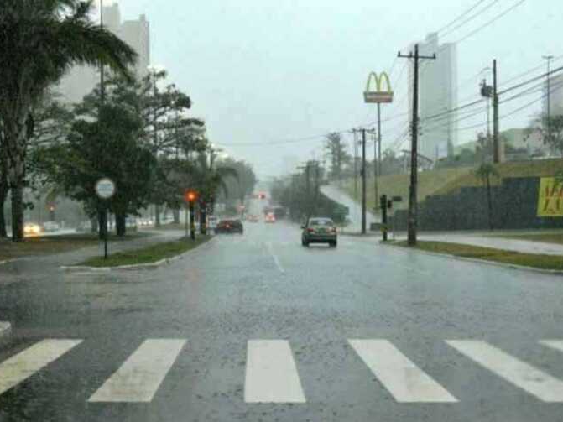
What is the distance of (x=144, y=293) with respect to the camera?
55.0 ft

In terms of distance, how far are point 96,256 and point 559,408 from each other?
79.1 ft

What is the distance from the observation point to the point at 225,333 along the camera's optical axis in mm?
11143

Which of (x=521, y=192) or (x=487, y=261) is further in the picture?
(x=521, y=192)

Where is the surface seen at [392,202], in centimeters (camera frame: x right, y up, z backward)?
(678, 51, -4858)

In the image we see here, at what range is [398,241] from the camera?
1859 inches

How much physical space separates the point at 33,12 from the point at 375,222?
5380cm

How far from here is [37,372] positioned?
8438mm

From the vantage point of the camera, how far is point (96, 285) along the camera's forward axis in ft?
61.0

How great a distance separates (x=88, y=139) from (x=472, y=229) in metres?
33.1

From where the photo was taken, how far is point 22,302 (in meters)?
15.0

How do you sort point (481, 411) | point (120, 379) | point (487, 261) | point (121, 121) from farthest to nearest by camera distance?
point (121, 121) → point (487, 261) → point (120, 379) → point (481, 411)

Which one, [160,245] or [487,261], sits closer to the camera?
[487,261]

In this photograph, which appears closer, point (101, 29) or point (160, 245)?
point (101, 29)

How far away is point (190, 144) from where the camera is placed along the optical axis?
204ft

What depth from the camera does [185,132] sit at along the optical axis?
62659 millimetres

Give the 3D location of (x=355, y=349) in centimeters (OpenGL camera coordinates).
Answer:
(91, -171, -981)

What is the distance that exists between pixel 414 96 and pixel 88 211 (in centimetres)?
2318

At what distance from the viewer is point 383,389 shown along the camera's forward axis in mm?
7481

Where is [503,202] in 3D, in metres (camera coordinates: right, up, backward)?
(17.52, 0.66, -62.42)

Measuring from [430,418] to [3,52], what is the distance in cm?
1501

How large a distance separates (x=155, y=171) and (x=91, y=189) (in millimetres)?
9397

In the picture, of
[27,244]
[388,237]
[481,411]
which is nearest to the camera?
[481,411]
